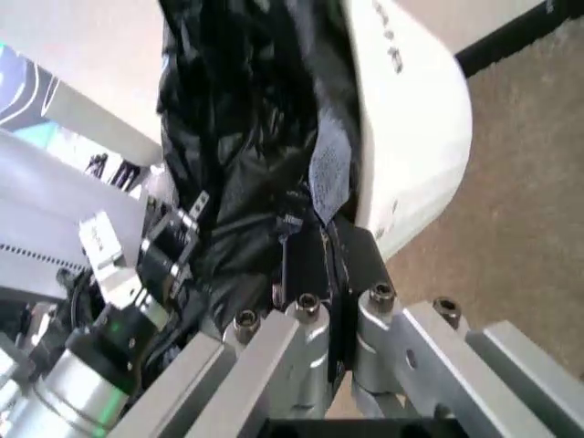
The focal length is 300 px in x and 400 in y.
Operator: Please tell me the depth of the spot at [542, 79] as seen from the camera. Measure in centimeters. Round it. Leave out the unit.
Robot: 48
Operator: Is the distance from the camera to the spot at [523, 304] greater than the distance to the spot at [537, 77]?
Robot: No.
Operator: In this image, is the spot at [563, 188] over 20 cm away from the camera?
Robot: Yes.
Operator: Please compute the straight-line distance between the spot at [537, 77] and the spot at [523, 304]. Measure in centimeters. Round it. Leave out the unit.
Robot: 29
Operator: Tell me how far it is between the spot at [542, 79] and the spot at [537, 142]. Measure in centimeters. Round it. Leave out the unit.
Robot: 9
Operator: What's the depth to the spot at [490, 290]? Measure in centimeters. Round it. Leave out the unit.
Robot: 45
